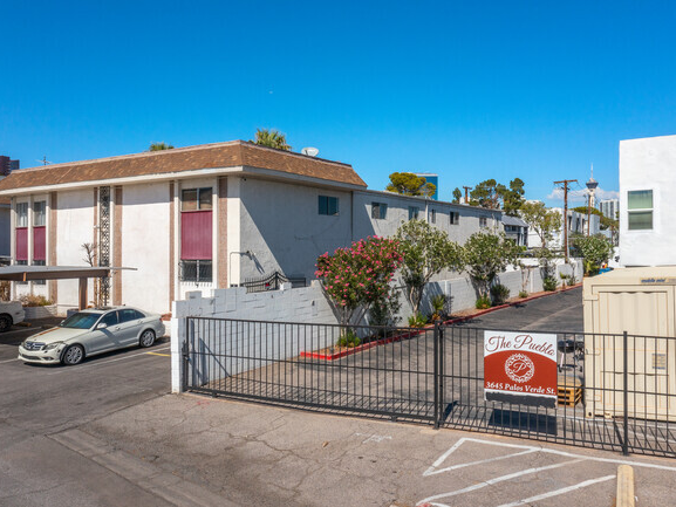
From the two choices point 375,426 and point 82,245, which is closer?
point 375,426

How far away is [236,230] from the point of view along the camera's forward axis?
20473 mm

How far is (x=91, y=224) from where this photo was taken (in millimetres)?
25350

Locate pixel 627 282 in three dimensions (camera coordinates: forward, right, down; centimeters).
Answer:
(917, 498, 50)

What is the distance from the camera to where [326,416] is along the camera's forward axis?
32.1ft

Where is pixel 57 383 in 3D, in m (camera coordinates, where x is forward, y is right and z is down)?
(12.96, -6.69, 3.11)

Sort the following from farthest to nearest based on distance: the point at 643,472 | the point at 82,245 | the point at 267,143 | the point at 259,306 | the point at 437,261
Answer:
the point at 267,143 → the point at 82,245 → the point at 437,261 → the point at 259,306 → the point at 643,472

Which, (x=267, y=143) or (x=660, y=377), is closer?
(x=660, y=377)

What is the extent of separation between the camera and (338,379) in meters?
12.6

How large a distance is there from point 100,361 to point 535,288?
30096 mm

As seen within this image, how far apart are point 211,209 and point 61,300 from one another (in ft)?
35.8

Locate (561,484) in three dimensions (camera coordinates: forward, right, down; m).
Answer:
(6.68, 2.80, 2.89)

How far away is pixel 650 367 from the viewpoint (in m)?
8.98

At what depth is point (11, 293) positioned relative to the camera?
93.6 ft

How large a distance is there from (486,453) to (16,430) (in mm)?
7992

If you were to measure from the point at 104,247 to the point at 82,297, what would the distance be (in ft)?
18.1

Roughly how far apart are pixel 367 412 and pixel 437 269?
39.5ft

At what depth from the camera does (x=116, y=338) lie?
53.9ft

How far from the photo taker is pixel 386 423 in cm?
928

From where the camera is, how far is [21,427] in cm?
967

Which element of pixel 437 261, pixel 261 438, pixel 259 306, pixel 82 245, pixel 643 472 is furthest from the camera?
pixel 82 245

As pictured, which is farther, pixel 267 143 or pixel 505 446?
pixel 267 143

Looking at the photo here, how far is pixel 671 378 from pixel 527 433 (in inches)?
109
